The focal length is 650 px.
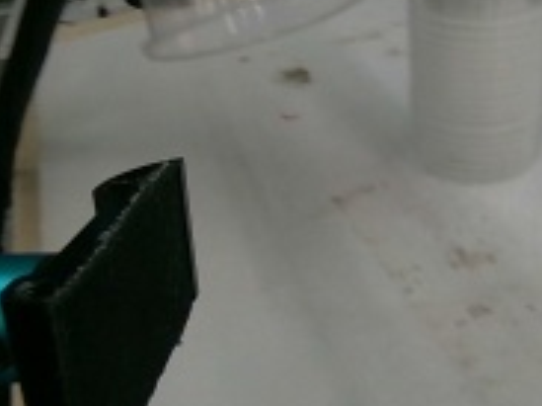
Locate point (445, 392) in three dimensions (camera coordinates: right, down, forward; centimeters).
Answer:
(6.3, 6.8, 22.7)

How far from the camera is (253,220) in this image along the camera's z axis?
32.3 centimetres

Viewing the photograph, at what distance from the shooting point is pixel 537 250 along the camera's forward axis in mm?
273

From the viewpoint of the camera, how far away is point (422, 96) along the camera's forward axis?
310mm

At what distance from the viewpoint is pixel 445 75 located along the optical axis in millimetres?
290

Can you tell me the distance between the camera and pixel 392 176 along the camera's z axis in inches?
13.14

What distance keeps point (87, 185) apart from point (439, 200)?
0.194 meters

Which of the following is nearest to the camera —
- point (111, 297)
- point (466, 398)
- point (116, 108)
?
point (111, 297)

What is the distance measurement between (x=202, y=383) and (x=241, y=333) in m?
0.026

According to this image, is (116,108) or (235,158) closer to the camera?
(235,158)

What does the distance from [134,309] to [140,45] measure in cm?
46.5

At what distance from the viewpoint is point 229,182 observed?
1.157 feet

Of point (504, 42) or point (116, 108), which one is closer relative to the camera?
point (504, 42)

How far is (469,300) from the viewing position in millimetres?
257

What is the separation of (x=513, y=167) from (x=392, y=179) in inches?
2.45

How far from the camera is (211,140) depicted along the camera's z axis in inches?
15.31

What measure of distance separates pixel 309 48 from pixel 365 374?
295mm

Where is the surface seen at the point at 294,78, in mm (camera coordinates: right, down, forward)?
(17, -85, 440)

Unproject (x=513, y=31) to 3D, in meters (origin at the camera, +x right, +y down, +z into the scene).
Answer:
(0.108, -0.076, 0.271)

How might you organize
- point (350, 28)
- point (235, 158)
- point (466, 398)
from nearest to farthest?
point (466, 398)
point (235, 158)
point (350, 28)

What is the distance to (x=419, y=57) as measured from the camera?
0.980 ft

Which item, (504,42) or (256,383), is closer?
(256,383)

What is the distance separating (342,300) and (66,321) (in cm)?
21.0
